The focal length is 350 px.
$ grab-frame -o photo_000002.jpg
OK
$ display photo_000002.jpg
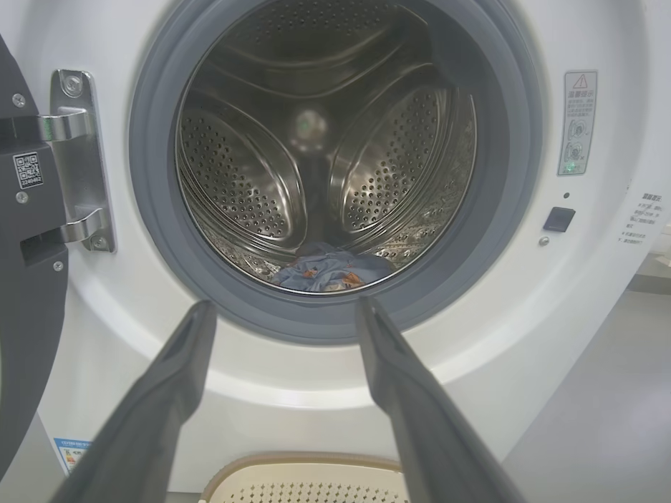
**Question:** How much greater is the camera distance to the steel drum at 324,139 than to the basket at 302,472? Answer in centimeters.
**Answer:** 20.8cm

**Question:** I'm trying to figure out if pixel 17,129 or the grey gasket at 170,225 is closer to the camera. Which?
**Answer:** Pixel 17,129

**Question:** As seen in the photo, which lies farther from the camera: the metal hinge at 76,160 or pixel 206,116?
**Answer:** Pixel 206,116

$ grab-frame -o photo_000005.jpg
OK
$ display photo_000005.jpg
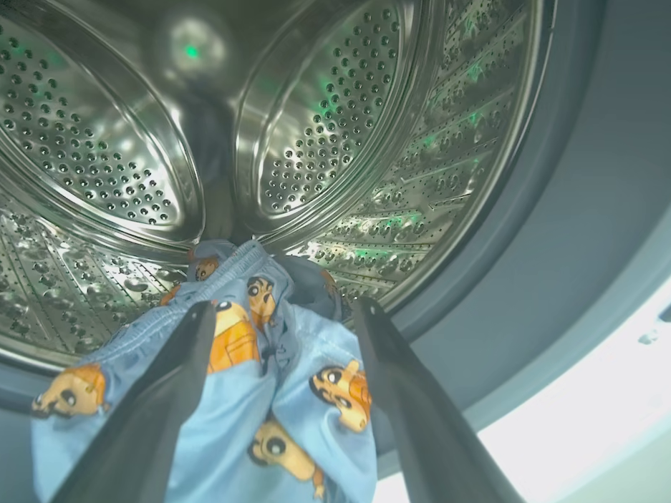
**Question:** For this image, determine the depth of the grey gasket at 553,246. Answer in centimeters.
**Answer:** 14.7cm

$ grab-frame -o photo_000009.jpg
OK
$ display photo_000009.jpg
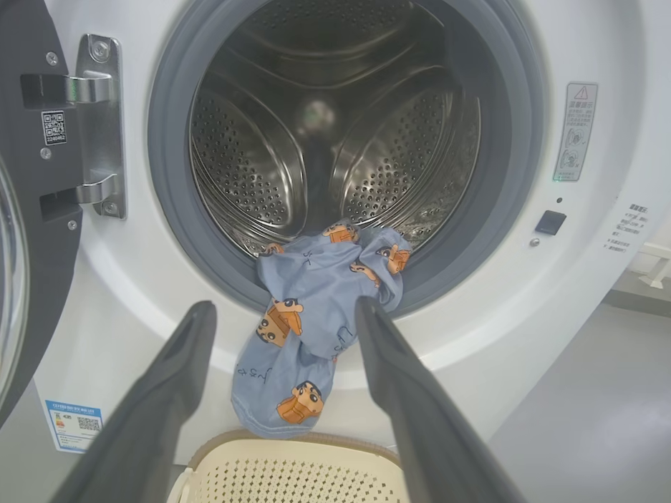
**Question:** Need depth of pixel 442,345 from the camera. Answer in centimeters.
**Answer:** 41.1cm

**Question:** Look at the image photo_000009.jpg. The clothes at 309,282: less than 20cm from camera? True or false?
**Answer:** False

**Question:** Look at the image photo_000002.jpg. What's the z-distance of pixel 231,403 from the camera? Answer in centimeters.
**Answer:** 36.2cm

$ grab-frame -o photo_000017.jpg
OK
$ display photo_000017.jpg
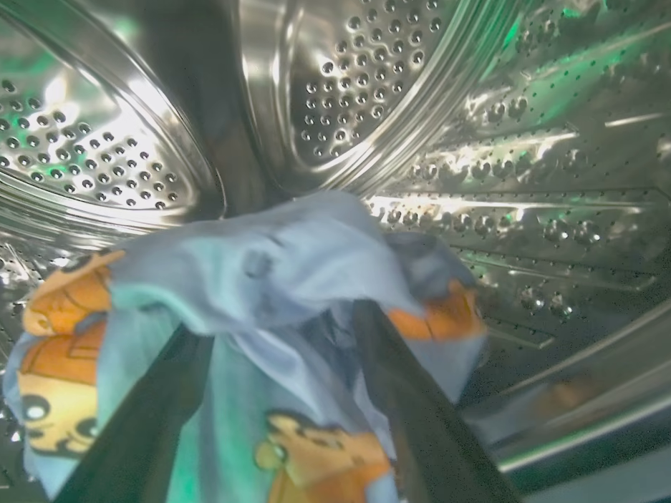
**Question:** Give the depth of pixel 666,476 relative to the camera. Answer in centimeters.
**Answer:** 9.9cm

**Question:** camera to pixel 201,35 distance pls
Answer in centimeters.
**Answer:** 23.0cm

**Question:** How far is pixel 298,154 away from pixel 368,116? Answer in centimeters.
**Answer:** 7.0cm

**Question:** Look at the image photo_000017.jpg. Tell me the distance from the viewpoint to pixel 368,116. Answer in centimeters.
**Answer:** 31.6cm

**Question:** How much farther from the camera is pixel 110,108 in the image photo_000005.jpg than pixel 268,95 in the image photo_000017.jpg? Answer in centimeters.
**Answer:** 7.4cm

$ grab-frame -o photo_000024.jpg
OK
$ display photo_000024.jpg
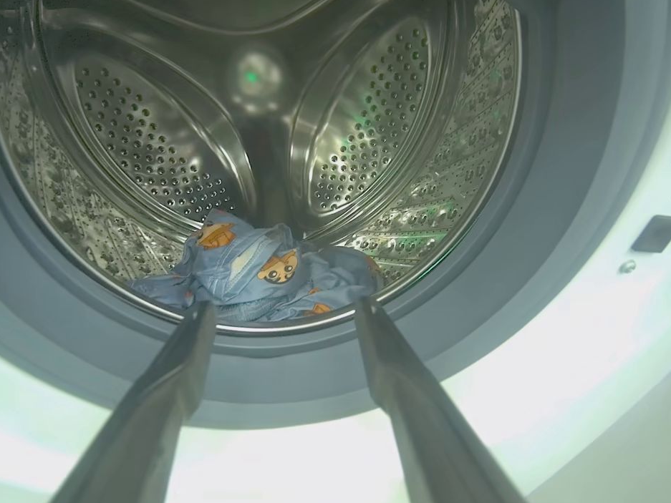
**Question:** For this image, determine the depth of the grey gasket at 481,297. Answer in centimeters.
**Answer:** 23.0cm

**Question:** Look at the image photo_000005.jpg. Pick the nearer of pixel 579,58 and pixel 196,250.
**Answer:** Pixel 579,58

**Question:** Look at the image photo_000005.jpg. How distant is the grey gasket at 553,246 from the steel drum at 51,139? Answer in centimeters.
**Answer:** 47.1cm

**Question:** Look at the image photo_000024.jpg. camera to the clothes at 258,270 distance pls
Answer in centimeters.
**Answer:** 34.7cm

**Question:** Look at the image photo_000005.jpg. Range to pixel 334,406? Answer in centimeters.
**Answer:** 14.4cm

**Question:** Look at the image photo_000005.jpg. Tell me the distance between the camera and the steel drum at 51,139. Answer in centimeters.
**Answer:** 35.7cm

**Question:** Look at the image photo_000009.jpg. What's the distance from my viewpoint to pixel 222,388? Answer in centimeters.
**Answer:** 38.3cm

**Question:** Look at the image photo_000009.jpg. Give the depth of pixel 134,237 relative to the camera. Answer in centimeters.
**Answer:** 30.6cm

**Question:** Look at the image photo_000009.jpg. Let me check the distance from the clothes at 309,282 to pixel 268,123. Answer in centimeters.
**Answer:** 39.4cm

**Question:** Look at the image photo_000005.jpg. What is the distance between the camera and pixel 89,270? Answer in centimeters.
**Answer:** 37.2cm

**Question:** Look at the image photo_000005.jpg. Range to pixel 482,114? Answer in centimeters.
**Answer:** 34.5cm

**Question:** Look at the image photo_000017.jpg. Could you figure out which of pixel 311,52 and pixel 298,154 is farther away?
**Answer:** Pixel 298,154

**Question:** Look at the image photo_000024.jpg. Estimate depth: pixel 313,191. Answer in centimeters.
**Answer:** 54.2cm

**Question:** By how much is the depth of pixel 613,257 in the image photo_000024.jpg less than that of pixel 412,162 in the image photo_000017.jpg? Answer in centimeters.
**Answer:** 12.5cm

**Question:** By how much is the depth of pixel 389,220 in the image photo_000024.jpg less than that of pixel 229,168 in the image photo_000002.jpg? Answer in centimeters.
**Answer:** 10.6cm

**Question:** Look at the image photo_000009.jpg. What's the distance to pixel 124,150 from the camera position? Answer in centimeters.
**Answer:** 27.2cm

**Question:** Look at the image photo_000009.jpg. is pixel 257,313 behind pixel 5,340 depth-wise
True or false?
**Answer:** True

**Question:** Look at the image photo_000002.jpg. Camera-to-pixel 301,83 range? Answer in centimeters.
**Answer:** 57.1cm

